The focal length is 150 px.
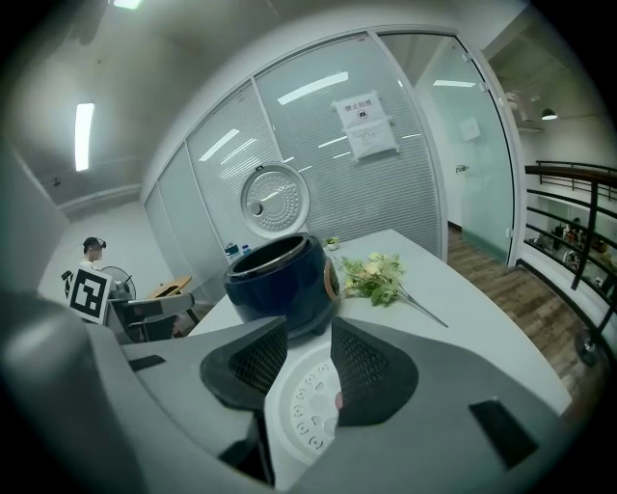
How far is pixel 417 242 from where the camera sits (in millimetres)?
1011

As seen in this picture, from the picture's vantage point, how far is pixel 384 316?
31.3cm

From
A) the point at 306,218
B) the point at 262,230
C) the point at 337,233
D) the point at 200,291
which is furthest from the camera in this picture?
the point at 200,291

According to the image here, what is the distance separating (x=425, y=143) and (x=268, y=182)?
1.121 metres

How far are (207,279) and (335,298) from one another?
2379 millimetres

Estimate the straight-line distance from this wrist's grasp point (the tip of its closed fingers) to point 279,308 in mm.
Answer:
187

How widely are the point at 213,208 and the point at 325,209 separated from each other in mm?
1255

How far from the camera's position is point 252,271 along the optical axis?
0.269 m

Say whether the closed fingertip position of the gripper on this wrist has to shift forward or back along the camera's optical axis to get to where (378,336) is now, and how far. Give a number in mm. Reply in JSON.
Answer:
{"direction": "back", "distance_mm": 35}

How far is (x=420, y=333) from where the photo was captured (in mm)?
230

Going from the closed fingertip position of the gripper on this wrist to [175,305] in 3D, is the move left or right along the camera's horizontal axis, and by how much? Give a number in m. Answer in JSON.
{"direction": "left", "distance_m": 0.184}

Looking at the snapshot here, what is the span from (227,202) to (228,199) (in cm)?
4.3

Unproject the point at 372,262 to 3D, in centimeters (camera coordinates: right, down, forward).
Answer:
(20.1, 5.0, 42.3)

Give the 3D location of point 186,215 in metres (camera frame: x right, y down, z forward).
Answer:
(-1.669, -0.428, 1.659)

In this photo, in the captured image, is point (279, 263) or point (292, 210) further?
point (292, 210)

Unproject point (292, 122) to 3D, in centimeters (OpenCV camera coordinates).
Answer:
(-11.2, -96.6, 92.5)

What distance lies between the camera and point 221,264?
69.46 inches

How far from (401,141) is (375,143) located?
19.3 cm

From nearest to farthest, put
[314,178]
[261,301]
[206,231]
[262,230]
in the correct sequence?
[261,301] → [262,230] → [314,178] → [206,231]

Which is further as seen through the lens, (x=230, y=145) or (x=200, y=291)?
(x=200, y=291)

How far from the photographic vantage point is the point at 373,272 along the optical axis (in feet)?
1.289

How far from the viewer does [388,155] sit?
849 mm

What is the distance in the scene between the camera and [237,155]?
1.150 m

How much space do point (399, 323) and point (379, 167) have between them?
1.014 meters

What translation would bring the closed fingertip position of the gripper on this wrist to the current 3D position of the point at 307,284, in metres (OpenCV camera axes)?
(0.007, 0.023, 0.181)

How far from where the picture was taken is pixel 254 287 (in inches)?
10.27

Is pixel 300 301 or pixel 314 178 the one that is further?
pixel 314 178
